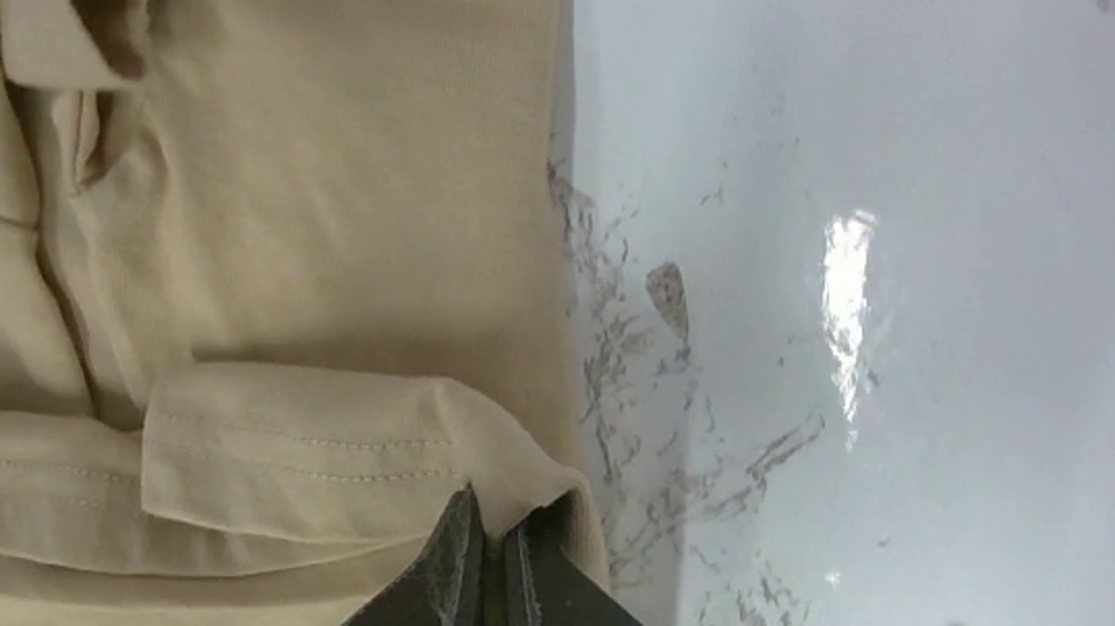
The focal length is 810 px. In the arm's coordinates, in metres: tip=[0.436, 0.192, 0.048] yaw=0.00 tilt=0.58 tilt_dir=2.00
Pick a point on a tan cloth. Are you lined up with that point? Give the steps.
Tan cloth: pixel (253, 168)
Where the gripper would land: (530, 454)
Offset right in the picture ≈ -0.057 m
Offset up in the picture ≈ 0.059 m
Picture right, in the arm's axes = (cos(yaw), sin(yaw)) = (cos(0.00), sin(0.00)) = (1.000, 0.000)
Picture up, in the arm's axes = (-sin(yaw), cos(yaw)) = (0.000, 1.000)
Move = offset right × picture right + offset up × picture up = -0.057 × (1.000, 0.000) + 0.059 × (0.000, 1.000) = (-0.057, 0.059) m
Goal = tip + move = (0.436, 0.192) + (-0.057, 0.059) = (0.379, 0.251) m
Length of the move = √((-0.057)² + 0.059²) = 0.082 m
Lined up (within 0.02 m)? 0.082 ≥ 0.02, so no
